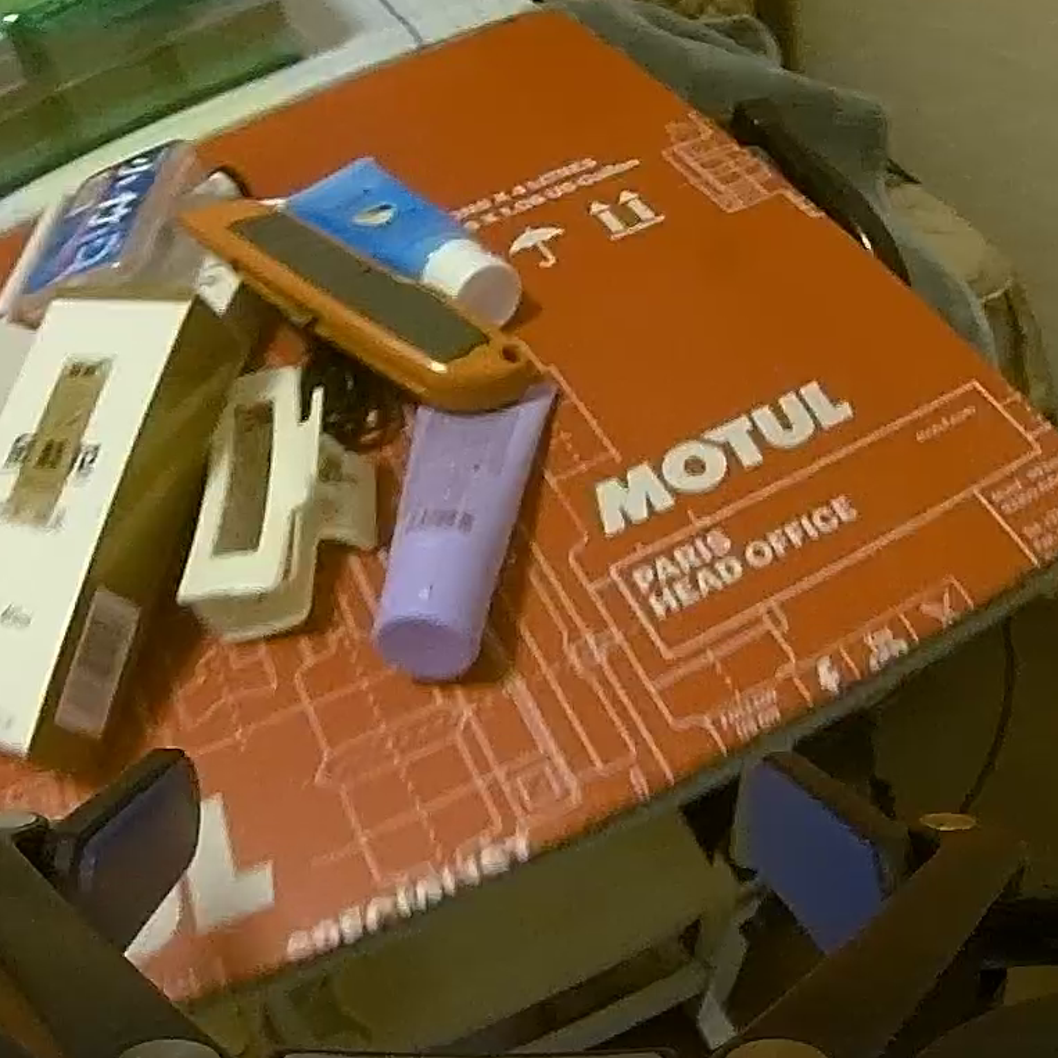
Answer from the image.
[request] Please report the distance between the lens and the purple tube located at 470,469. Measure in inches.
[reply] 11.9 in, roughly.
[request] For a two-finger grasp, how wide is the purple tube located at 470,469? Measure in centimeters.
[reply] Just about 3.2 cm.
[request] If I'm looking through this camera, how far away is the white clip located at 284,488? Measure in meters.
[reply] Maybe 0.304 m.
